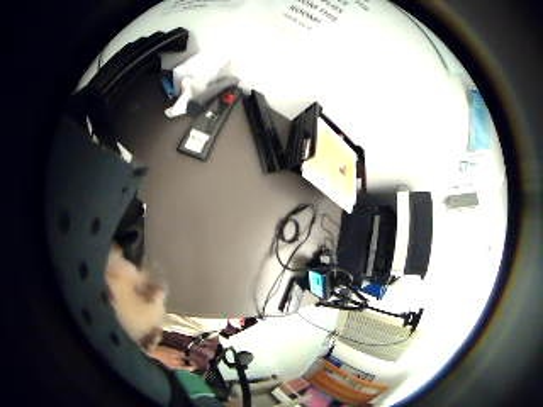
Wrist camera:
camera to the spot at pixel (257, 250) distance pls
362 mm
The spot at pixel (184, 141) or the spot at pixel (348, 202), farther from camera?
the spot at pixel (348, 202)
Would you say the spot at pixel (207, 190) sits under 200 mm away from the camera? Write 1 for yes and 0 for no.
0
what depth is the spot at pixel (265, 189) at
399 mm
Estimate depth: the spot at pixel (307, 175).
349 mm
